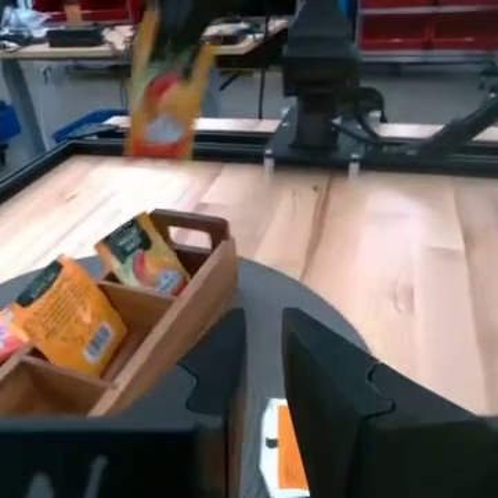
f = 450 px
Q1. How much should the hand move in the plane at right angles to the fingers to point right at the wooden tray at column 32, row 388, in cm?
A1. 12.7 cm left, 11.3 cm down

Q2. 16 cm forward along the gripper axis — would that still leave it short of the wooden tray? Answer yes or no.
A2. No

